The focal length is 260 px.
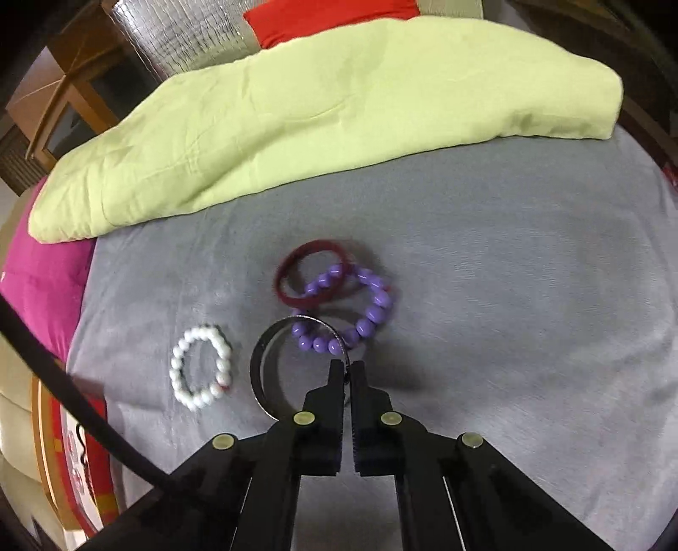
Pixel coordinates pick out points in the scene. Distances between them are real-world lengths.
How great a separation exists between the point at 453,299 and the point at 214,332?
0.157m

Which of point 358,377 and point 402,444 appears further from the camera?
point 358,377

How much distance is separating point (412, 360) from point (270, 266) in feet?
0.382

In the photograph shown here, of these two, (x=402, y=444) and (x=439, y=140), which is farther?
(x=439, y=140)

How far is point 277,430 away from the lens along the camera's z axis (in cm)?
6.9

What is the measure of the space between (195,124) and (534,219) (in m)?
0.294

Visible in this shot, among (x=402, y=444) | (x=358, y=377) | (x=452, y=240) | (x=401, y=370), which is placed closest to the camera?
(x=402, y=444)

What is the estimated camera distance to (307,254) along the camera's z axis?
0.174 m

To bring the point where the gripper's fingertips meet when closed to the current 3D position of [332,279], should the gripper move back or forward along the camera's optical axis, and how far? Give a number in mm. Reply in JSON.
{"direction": "forward", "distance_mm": 22}

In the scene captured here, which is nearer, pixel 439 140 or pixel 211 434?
pixel 211 434

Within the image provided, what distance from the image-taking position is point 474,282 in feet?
0.449

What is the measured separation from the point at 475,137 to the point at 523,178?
0.054 metres

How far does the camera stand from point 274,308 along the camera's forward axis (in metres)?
0.166

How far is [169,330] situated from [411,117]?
0.899 feet

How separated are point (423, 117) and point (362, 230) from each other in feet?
0.384

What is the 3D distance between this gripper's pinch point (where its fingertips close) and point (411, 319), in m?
0.045

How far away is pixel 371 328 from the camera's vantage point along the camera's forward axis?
13.9 cm

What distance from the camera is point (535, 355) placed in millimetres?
111

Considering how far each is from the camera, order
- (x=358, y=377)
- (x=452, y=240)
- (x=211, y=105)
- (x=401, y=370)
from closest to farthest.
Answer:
1. (x=358, y=377)
2. (x=401, y=370)
3. (x=452, y=240)
4. (x=211, y=105)

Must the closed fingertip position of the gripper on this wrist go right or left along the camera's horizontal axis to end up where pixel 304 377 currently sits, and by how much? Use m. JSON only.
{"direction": "left", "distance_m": 0.023}

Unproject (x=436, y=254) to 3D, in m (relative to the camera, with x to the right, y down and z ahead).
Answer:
(0.057, -0.027, 0.150)

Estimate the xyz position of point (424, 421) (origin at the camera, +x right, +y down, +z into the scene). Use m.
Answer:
(0.041, 0.062, 0.116)

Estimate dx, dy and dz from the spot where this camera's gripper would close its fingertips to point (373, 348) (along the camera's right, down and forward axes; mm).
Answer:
(16, -10, 9)

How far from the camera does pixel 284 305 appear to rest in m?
0.165

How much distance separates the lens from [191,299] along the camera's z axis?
19.3 cm

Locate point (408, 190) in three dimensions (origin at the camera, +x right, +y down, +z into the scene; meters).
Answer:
(0.049, -0.080, 0.176)

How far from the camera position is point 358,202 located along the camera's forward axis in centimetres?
18.4
